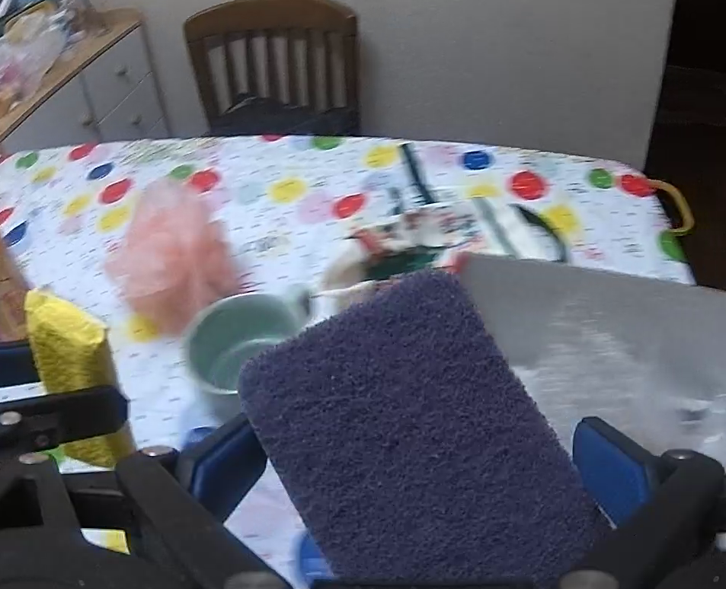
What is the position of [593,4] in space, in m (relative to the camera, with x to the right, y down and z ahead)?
(0.488, -0.638, 1.045)

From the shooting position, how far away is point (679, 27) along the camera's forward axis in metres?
2.27

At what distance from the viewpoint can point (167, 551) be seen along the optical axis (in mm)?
73

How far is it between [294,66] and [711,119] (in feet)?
6.22

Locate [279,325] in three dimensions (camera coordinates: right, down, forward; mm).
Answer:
(-57, 21, 385)

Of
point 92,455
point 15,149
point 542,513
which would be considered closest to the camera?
point 542,513

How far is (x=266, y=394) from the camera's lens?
13.6 cm

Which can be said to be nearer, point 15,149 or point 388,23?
point 15,149

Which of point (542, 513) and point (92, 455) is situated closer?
point (542, 513)

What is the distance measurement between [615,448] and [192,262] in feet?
1.22

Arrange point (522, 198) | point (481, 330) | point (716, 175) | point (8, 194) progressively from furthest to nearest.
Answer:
1. point (716, 175)
2. point (8, 194)
3. point (522, 198)
4. point (481, 330)

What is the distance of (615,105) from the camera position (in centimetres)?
120.3

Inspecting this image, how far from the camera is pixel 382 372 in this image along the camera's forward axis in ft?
0.46

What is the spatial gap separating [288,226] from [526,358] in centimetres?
27.5

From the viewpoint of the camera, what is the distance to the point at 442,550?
0.12 meters

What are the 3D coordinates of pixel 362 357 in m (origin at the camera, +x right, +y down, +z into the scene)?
(0.000, 0.016, 0.141)

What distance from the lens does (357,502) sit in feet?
0.41

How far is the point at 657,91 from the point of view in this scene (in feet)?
3.79

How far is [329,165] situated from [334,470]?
53.1cm

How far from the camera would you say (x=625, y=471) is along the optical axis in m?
0.11

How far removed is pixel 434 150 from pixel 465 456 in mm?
540

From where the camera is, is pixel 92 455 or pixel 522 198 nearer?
pixel 92 455

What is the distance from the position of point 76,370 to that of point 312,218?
405 millimetres
